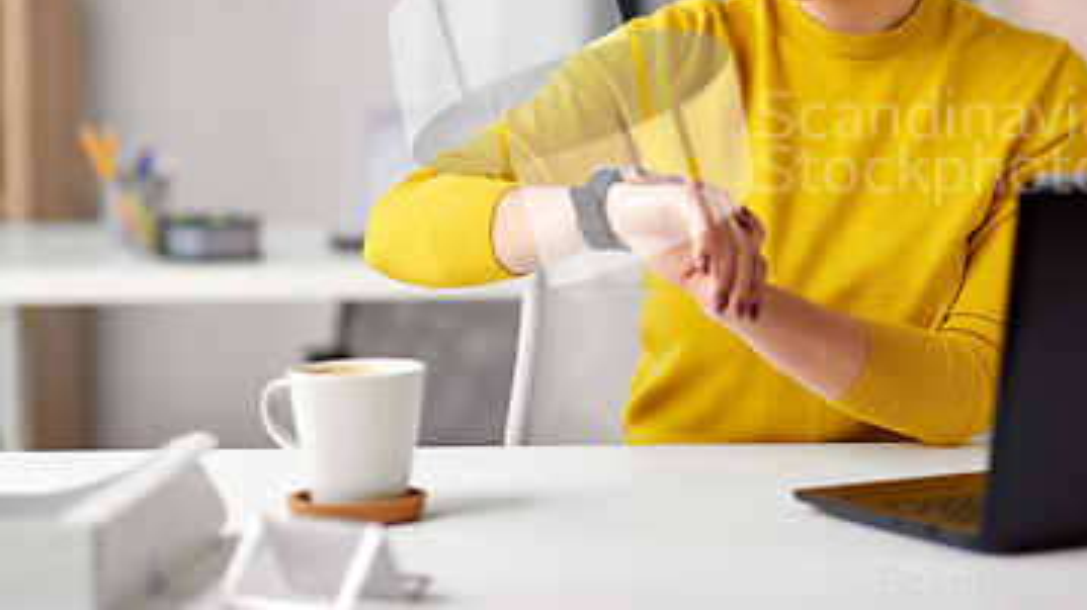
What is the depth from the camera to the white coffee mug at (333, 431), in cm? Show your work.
Edge pixels: (259, 411), (421, 411)
Real span across the line of sight ~ 10.6 cm
Apparent span = 421 - 259 = 162 px
Focal length ~ 3460 px
Depth = focal length * real span / apparent span = 3460 * 10.6 / 162 = 226.4 cm
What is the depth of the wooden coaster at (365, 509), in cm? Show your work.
Edge pixels: (288, 508), (424, 506)
Real span across the line of sight ~ 8.9 cm
Apparent span = sqrt((424 - 288)**2 + (508 - 506)**2) = 136 px
Depth = focal length * real span / apparent span = 3460 * 8.9 / 136 = 226.4 cm
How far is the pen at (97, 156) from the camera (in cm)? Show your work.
Edge pixels: (85, 124), (110, 180)
Real span across the line of sight ~ 6.7 cm
Apparent span = sqrt((110 - 85)**2 + (180 - 124)**2) = 61 px
Depth = focal length * real span / apparent span = 3460 * 6.7 / 61 = 380.0 cm
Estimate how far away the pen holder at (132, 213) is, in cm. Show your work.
Edge pixels: (136, 177), (136, 249)
Real span across the line of sight ~ 7.8 cm
Apparent span = 249 - 177 = 72 px
Depth = focal length * real span / apparent span = 3460 * 7.8 / 72 = 374.8 cm
